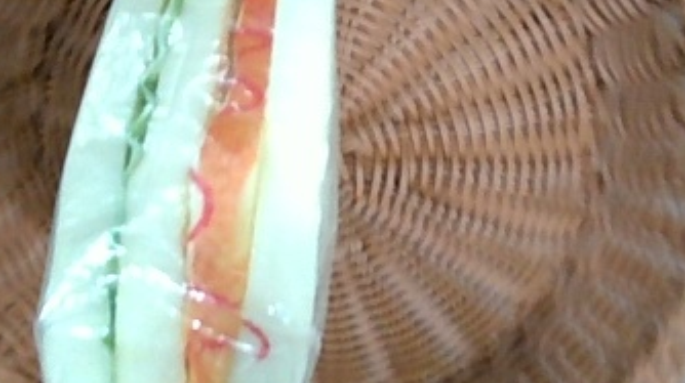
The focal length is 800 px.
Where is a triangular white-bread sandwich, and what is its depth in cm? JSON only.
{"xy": [197, 191], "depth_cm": 13.8}
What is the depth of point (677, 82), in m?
0.245
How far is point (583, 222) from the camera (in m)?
0.293
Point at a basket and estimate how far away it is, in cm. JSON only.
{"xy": [552, 119], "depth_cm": 28.2}
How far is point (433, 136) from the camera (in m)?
0.289
